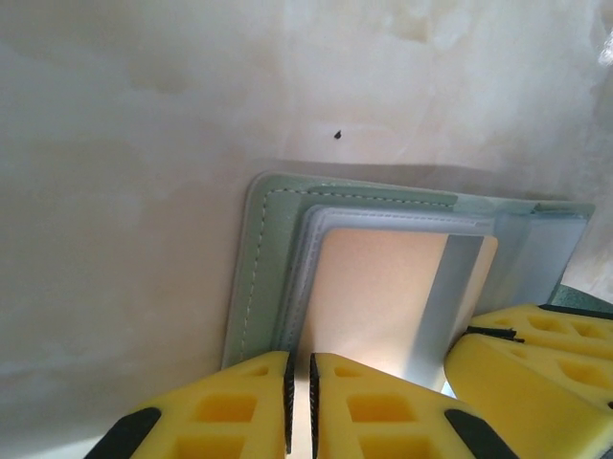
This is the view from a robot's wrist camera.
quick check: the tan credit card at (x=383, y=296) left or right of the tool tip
right
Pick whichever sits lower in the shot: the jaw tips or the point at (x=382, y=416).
the point at (x=382, y=416)
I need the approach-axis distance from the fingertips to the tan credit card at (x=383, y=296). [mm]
14
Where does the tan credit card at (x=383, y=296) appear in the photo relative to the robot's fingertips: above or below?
above
